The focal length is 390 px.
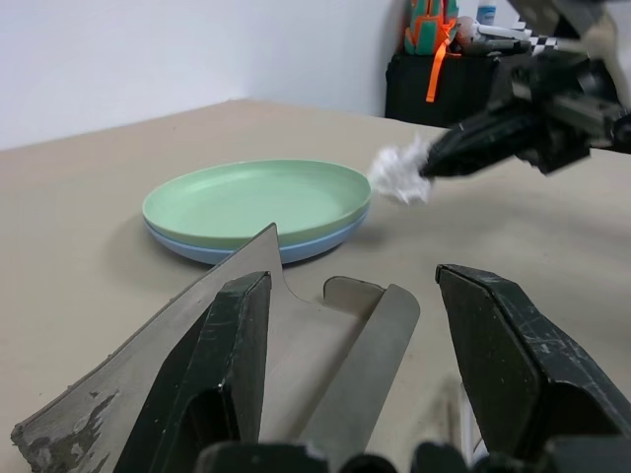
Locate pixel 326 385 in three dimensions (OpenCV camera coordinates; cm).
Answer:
(0.5, 7.0, 18.3)

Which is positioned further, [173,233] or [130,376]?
[173,233]

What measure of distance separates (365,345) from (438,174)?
12.6 centimetres

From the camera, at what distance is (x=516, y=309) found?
0.073 metres

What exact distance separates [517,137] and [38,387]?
0.286m

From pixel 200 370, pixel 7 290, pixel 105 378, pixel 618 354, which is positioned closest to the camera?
pixel 200 370

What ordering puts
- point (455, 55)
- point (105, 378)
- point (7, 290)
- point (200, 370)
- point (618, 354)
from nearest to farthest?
point (200, 370), point (105, 378), point (618, 354), point (7, 290), point (455, 55)

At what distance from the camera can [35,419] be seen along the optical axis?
10.6 cm

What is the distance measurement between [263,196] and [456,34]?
1.061 meters

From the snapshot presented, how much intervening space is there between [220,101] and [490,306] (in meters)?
0.888

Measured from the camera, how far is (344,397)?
0.147 meters

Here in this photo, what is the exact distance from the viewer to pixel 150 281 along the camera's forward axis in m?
0.258

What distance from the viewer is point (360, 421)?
0.143m

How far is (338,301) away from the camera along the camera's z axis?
8.84 inches

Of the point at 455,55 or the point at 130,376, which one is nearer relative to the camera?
the point at 130,376

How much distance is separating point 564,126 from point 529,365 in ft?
0.662

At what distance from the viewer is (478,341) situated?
0.265ft

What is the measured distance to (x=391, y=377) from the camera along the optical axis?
0.544 ft

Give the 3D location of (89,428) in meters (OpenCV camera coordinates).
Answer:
(-0.073, 0.061, 0.124)

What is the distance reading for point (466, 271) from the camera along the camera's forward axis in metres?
0.094

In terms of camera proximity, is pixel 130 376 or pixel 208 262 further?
pixel 208 262

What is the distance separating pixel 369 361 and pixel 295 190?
240 millimetres

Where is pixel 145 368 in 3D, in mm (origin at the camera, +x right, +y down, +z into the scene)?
(-64, 49, 145)
